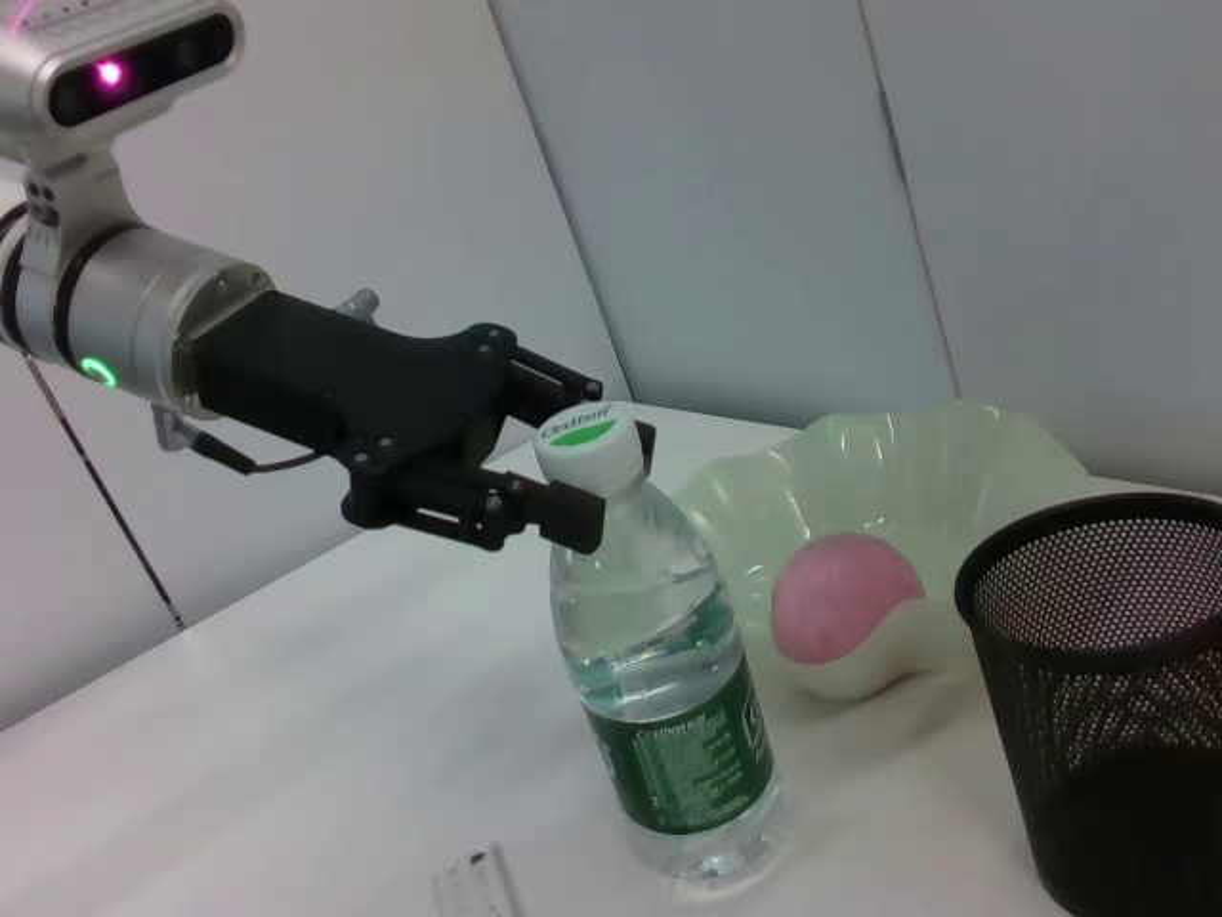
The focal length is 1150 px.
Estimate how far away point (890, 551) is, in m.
0.478
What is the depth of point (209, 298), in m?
0.369
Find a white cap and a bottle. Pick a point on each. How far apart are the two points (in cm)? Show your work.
White cap: at (587, 447), depth: about 35.7 cm
Bottle: at (642, 616), depth: about 37.2 cm
Gap across the image: about 5.7 cm
Depth gap = 37.2 - 35.7 = 1.5 cm
Straight-line distance = sqrt(gap across the image^2 + depth gap^2) = sqrt(5.7^2 + 1.5^2) = 5.9 cm
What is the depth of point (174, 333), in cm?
36.2
